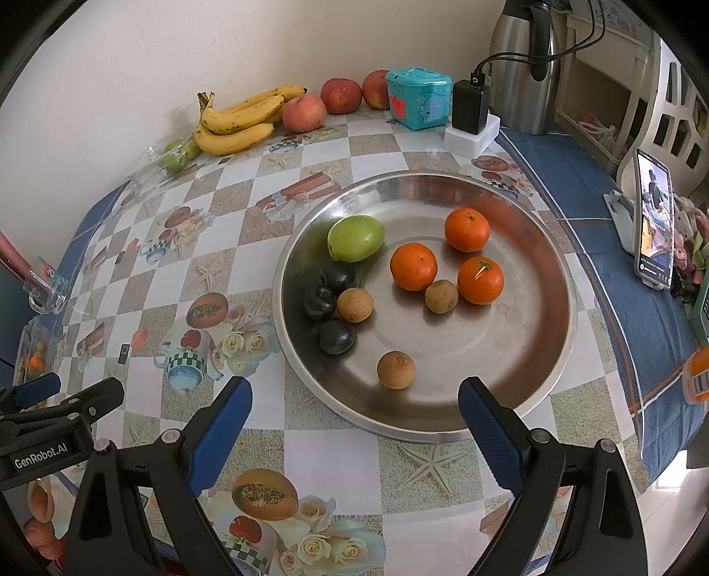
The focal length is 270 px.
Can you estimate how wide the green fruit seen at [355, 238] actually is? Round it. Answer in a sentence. The estimated width of the green fruit seen at [355, 238] is 5 cm.
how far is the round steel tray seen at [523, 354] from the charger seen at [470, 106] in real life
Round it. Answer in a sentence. The 3D distance between the charger seen at [470, 106] and the round steel tray seen at [523, 354] comes to 28 cm.
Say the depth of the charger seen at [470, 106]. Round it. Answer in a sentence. The distance between the lens and the charger seen at [470, 106] is 24 cm.
